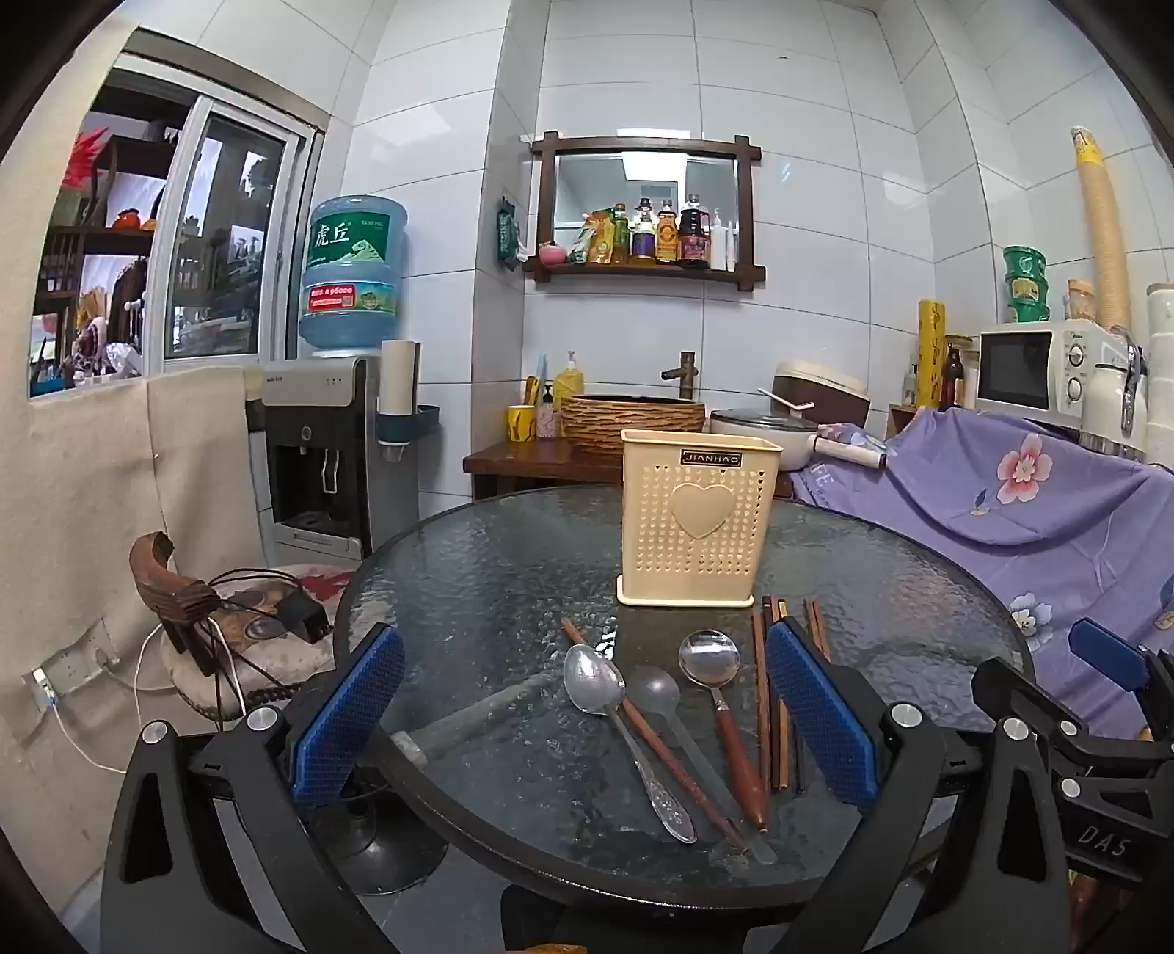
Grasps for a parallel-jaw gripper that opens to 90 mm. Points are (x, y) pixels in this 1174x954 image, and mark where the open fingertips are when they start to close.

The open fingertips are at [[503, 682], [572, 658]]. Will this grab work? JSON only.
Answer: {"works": false, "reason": "slips"}

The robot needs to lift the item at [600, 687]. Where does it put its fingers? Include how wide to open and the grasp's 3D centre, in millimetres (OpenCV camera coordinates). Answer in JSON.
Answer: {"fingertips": [[567, 718], [657, 664]], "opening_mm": 87, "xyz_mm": [20, 132, 284]}

